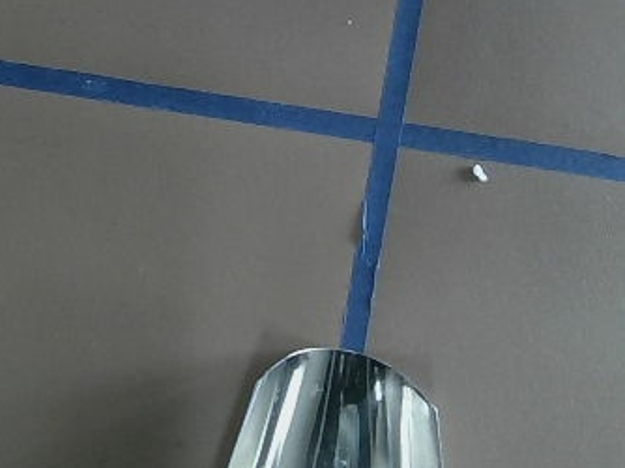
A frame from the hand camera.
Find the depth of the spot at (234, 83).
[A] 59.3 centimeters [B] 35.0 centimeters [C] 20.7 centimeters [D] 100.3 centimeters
[B] 35.0 centimeters
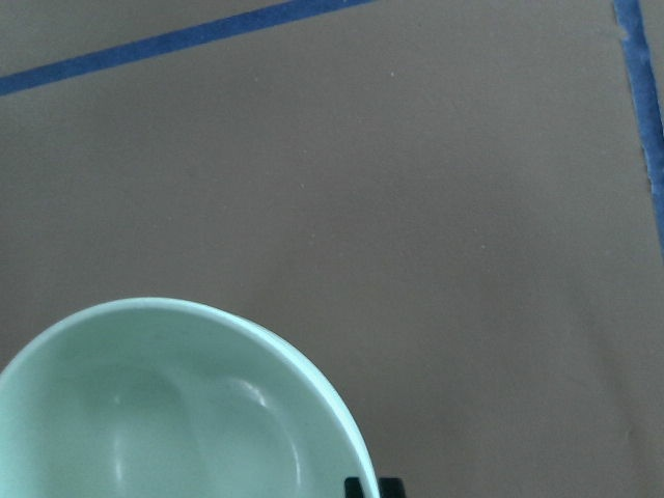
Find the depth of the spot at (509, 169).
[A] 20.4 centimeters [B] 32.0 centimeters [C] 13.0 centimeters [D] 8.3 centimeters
[A] 20.4 centimeters
